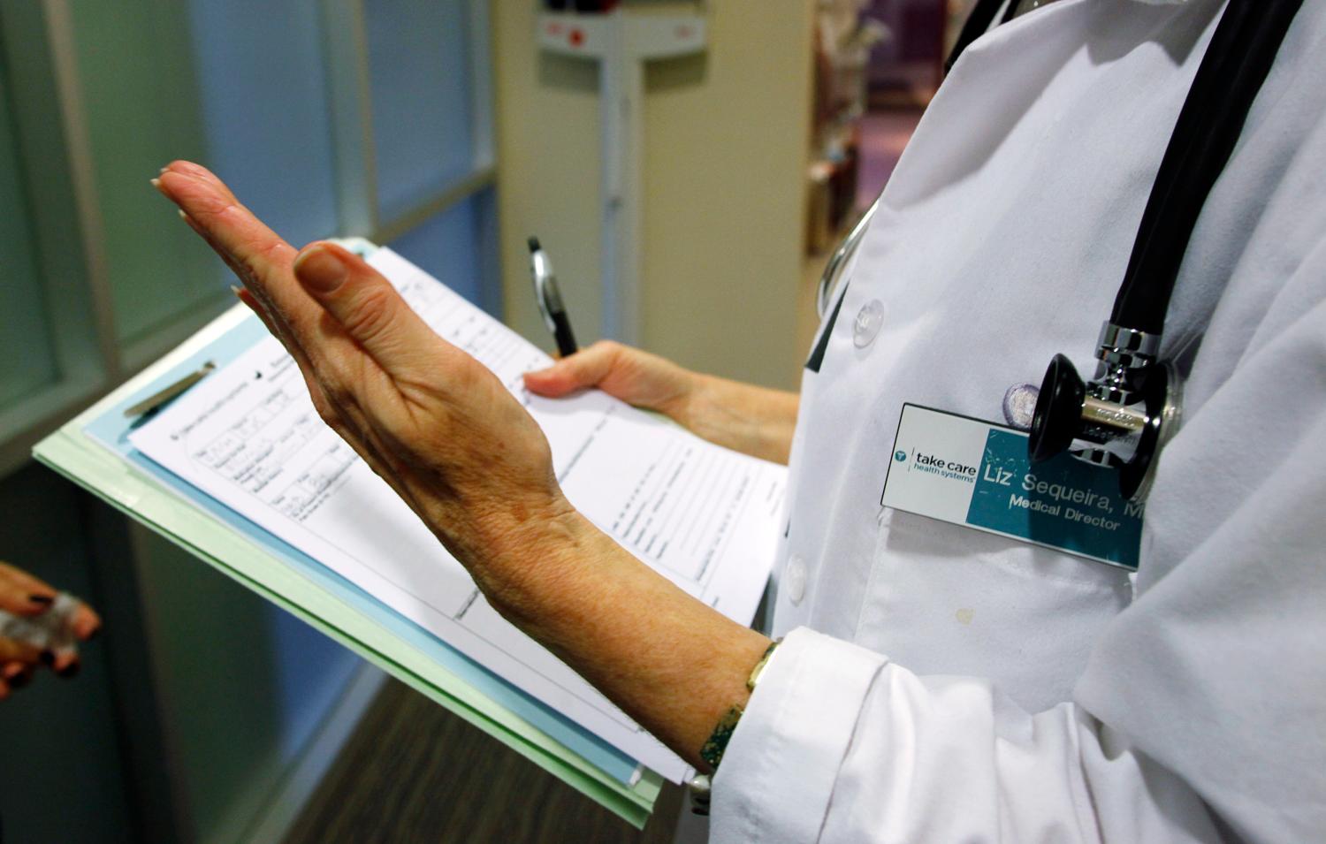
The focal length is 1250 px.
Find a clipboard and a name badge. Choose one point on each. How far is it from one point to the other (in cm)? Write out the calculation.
Clipboard: at (325, 589), depth ≈ 41.1 cm
Name badge: at (1009, 486), depth ≈ 38.3 cm
Offset in the image plane ≈ 21.9 cm
Depth offset = 41.1 − 38.3 = 2.8 cm
Total distance = √(offset in the image plane² + depth offset²) = √(21.9² + 2.8²) = 22.1 cm
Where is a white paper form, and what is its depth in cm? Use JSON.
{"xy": [413, 567], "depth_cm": 42.7}
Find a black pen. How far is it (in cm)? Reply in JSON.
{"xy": [551, 300], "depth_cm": 58.6}
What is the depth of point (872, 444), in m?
0.407
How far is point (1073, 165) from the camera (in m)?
0.382
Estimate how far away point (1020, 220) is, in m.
0.388
